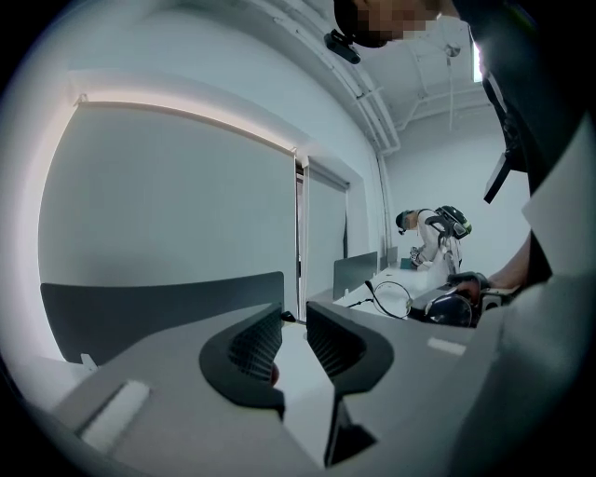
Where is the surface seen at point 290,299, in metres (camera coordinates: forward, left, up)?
(0.792, 0.032, -0.377)

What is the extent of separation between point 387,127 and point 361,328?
106.81 inches

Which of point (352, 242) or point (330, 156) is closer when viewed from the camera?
point (330, 156)

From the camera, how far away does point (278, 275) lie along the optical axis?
1.660 ft

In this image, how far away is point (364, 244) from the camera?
1.39 m

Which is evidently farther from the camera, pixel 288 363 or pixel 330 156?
pixel 330 156

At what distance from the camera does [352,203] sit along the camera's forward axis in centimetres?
147.6

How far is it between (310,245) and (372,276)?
0.67 metres

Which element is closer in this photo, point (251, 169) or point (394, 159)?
point (251, 169)

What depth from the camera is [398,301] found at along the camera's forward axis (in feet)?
2.20

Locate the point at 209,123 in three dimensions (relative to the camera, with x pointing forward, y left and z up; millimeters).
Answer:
(501, 412, 540)

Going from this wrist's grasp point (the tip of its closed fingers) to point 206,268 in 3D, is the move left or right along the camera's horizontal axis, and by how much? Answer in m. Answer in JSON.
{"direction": "left", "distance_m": 0.364}

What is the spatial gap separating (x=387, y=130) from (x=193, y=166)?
2658 mm

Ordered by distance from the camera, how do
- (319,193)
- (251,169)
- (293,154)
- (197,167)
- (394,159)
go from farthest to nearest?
(394,159), (319,193), (293,154), (251,169), (197,167)

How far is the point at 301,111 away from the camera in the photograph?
2.390ft

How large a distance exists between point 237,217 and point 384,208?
2.13 m

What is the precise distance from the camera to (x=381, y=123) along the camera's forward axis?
1.59m

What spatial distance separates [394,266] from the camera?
1.54 m

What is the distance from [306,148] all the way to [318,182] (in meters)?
0.30

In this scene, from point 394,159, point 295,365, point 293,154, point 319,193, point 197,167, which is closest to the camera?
point 295,365

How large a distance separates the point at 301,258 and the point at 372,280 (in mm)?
667

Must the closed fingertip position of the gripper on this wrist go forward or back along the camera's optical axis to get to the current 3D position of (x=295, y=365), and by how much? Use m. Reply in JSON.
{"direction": "forward", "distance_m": 0.219}

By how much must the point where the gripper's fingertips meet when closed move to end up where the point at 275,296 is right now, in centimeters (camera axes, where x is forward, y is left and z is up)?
(38.1, 8.2, -17.0)

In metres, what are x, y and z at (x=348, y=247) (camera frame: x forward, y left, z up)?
(1.511, -0.596, -0.125)

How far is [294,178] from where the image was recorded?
2.854 feet

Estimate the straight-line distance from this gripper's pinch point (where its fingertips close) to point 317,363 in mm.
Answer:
404

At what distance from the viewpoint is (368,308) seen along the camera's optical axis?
64.4 cm
